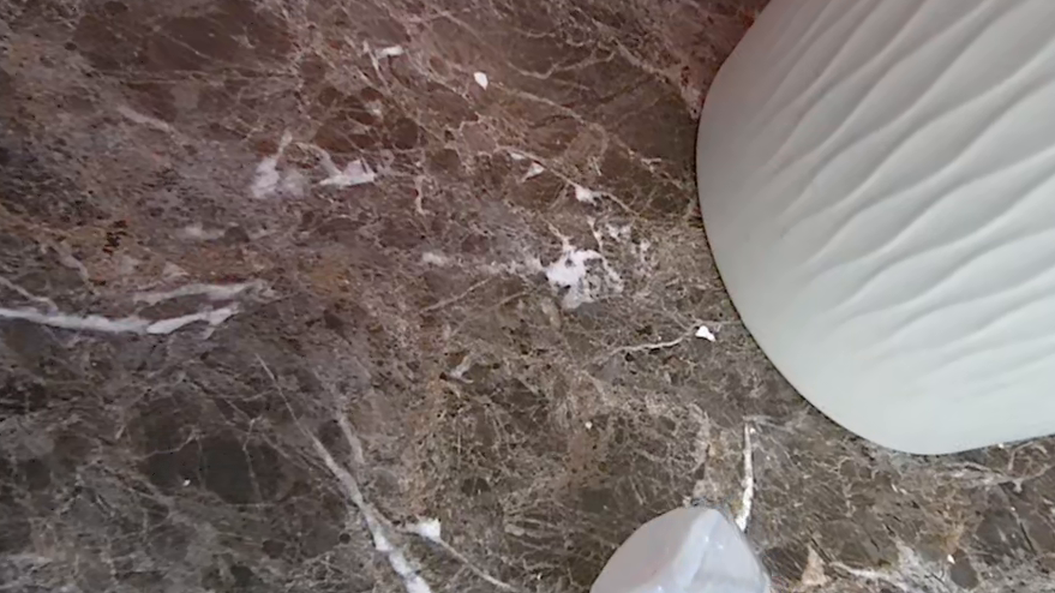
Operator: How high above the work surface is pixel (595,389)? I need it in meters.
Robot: 0.000 metres
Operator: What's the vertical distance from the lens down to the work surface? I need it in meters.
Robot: 0.269 metres
